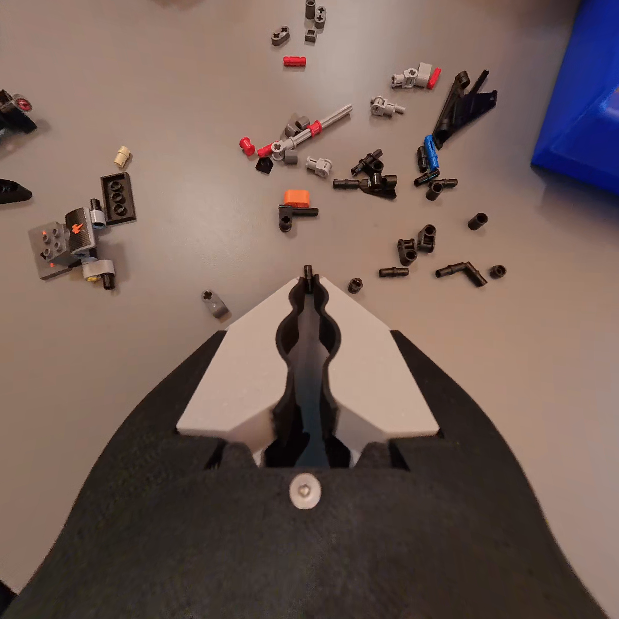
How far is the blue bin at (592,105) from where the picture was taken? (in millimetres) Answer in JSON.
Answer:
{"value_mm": 122}
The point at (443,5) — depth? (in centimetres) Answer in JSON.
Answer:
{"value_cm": 20.1}
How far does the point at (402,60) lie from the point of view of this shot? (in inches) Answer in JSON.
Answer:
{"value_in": 7.5}
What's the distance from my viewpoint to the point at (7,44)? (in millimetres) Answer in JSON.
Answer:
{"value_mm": 184}
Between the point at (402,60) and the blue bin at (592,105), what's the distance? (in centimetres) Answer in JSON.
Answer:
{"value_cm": 12.6}
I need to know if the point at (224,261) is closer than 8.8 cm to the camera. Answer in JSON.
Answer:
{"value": false}
